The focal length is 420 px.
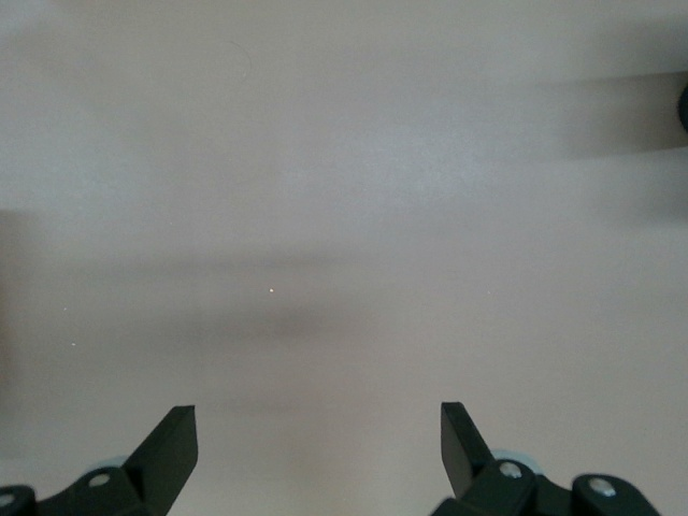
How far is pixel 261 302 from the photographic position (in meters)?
0.60

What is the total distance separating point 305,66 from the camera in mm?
555

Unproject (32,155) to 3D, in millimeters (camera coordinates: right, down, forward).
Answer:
(-444, -148, 582)

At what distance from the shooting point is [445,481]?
631 mm

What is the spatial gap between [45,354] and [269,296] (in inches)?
14.05

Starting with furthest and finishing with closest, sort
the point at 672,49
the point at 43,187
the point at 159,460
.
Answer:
the point at 43,187
the point at 672,49
the point at 159,460

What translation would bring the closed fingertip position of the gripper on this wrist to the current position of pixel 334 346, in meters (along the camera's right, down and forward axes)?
(-0.006, 0.067, 0.443)

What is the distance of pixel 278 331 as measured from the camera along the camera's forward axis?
60.7 centimetres

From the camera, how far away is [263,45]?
553 millimetres

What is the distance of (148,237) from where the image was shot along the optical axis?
59.4 centimetres

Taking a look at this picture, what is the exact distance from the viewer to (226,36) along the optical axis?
55.3cm

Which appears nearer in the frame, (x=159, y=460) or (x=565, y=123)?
(x=159, y=460)

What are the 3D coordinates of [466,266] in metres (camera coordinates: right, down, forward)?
(0.168, 0.009, 0.585)

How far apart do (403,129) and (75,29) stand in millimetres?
463

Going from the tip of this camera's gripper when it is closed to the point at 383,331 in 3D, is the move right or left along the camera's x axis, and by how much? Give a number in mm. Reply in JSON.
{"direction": "right", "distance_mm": 64}

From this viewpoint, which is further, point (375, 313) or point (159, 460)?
point (375, 313)

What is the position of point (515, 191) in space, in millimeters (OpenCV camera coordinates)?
(231, -93, 568)

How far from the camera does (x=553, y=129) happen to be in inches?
21.86

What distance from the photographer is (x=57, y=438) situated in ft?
2.10

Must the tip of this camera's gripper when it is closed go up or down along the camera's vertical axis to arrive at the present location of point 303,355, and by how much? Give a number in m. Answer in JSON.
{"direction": "down", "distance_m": 0.080}

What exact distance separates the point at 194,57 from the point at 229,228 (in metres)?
0.23

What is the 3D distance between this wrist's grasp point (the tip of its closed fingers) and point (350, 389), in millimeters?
471

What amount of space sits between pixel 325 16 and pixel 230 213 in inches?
11.50

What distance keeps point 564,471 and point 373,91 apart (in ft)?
2.04

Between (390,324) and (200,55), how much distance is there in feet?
1.49

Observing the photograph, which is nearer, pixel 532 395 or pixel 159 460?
pixel 159 460

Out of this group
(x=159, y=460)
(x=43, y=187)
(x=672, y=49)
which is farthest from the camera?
(x=43, y=187)
